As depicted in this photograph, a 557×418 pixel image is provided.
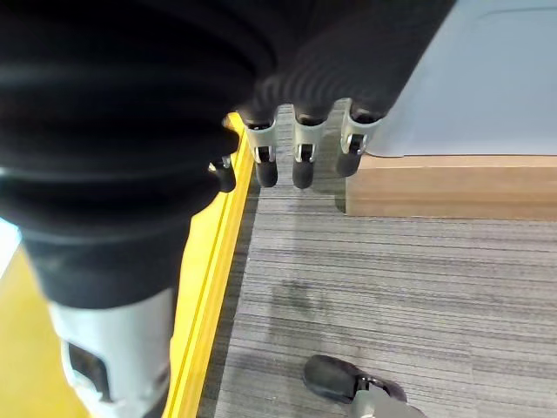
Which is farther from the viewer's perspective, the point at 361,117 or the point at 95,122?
the point at 361,117

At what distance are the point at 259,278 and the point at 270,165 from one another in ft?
1.44

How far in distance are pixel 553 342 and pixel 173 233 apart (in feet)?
2.21

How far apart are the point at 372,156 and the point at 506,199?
0.26 meters

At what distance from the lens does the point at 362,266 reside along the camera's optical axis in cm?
55.8

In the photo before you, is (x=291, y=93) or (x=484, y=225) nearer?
(x=291, y=93)

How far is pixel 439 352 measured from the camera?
0.48 metres

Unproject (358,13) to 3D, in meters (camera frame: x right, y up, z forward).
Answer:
(0.023, 0.052, 0.069)

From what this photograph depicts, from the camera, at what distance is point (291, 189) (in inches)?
26.00

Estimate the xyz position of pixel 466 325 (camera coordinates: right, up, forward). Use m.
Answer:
(0.360, -0.184, 0.491)

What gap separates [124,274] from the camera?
0.217ft

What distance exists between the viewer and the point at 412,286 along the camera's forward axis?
1.729 ft

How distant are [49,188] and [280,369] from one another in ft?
1.84

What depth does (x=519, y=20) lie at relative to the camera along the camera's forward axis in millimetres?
246

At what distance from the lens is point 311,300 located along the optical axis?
0.56 m

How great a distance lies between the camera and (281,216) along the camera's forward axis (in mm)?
639

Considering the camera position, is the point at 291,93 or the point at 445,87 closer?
the point at 291,93

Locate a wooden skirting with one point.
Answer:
(452, 187)
